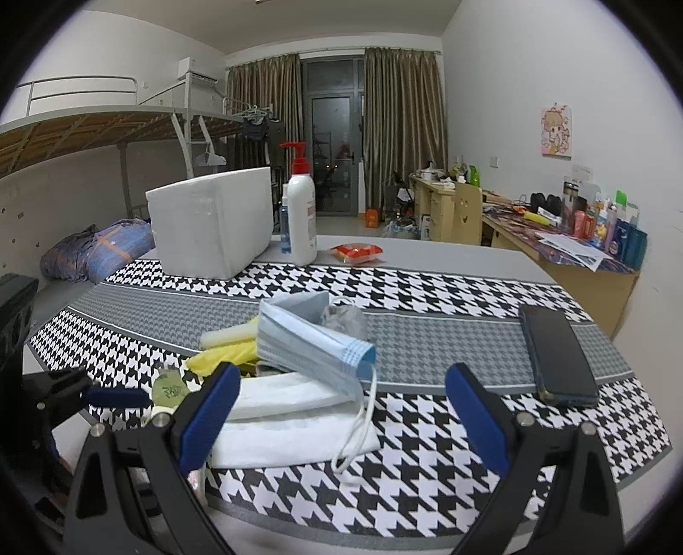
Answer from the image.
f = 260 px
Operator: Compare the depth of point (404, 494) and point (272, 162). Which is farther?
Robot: point (272, 162)
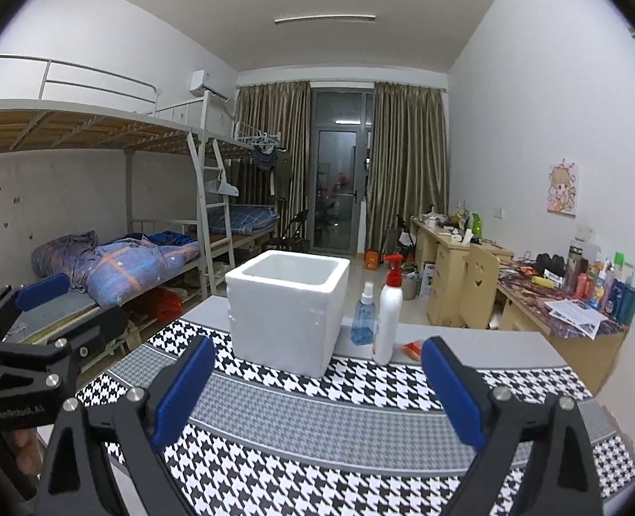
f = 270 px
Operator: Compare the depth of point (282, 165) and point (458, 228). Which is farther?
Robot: point (282, 165)
